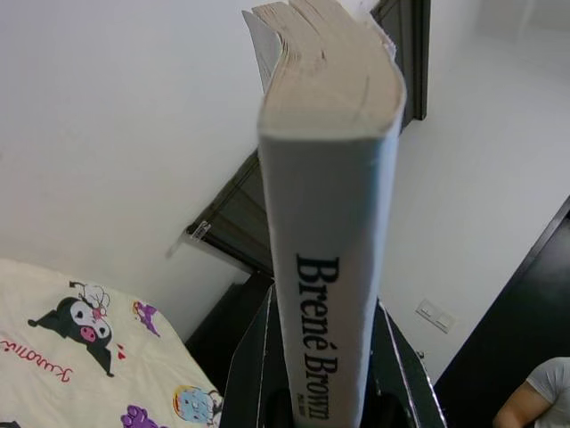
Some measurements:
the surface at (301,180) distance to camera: 5 cm
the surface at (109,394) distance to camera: 77 cm
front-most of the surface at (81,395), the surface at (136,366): The surface at (81,395)
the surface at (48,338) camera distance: 77 cm
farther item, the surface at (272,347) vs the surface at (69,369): The surface at (69,369)
